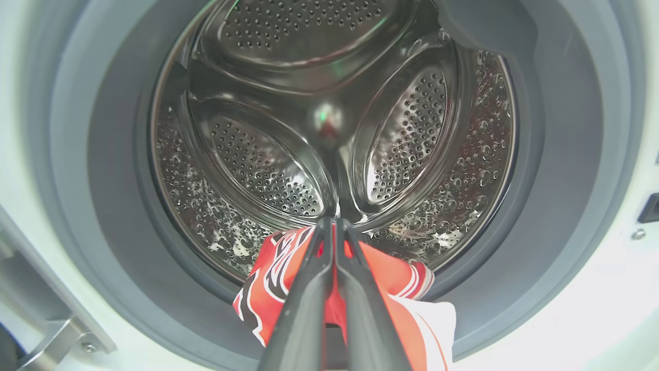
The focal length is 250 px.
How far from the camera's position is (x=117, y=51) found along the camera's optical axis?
9.1 cm

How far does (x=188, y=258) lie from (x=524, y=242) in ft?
0.85

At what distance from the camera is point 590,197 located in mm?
126

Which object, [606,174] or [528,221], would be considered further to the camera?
[528,221]

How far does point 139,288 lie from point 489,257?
256 mm

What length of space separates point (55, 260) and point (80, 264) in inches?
0.61

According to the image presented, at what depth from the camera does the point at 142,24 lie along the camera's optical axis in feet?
0.29

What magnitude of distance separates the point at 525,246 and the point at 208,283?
0.25m

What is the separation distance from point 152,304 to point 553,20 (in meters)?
0.26

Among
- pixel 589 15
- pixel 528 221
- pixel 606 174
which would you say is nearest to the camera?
pixel 589 15

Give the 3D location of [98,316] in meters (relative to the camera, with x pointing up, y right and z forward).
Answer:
(-0.087, -0.150, 0.156)

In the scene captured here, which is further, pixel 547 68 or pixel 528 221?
pixel 528 221

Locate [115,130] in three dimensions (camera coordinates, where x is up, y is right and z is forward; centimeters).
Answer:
(2.6, -10.7, 12.2)

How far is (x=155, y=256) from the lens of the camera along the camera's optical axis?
17.8cm

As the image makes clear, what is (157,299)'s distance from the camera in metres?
0.17

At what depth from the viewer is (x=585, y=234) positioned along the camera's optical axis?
0.452 ft

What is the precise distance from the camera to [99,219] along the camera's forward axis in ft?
0.43

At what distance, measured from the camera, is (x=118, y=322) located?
160 mm

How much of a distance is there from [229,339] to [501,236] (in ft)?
0.76

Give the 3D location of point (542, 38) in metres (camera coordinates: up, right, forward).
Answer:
(0.060, 0.090, 0.100)

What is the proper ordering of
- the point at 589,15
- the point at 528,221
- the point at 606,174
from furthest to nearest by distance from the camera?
1. the point at 528,221
2. the point at 606,174
3. the point at 589,15

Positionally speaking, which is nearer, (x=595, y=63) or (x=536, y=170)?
(x=595, y=63)

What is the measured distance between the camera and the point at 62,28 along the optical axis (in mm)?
80
